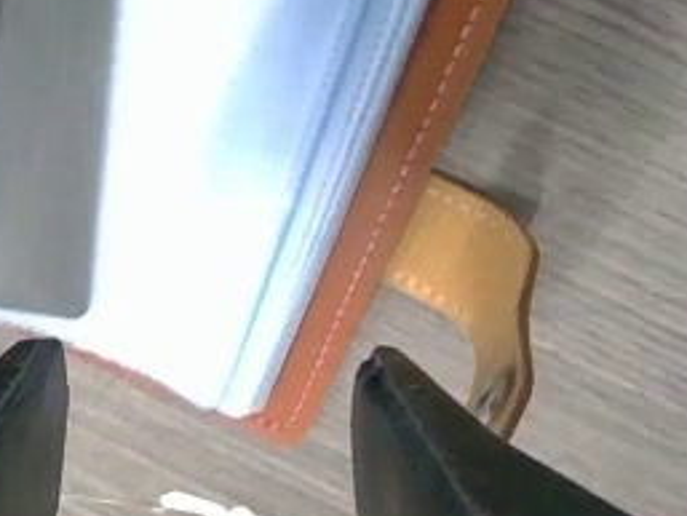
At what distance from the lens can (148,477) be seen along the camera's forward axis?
0.750 ft

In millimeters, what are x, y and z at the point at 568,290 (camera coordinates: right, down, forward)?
(35, 5, 188)

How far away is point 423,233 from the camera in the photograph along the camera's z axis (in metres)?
0.18

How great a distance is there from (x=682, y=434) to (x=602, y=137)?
56mm

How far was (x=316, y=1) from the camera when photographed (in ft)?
0.52

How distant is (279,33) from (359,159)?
0.02 m

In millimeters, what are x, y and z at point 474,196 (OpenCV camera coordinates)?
(20, -10, 181)

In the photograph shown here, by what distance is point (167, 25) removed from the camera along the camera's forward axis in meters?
0.17

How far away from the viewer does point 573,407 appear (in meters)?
0.20

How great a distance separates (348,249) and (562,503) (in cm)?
9.1

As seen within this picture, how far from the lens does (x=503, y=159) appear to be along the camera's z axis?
0.18 m

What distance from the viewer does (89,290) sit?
0.20 metres

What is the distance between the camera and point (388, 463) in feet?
0.41

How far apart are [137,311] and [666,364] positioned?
0.09 metres

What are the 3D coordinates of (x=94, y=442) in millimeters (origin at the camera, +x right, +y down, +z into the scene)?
(-50, 36, 226)

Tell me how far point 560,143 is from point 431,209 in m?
0.02

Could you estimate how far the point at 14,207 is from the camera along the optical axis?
0.19 metres
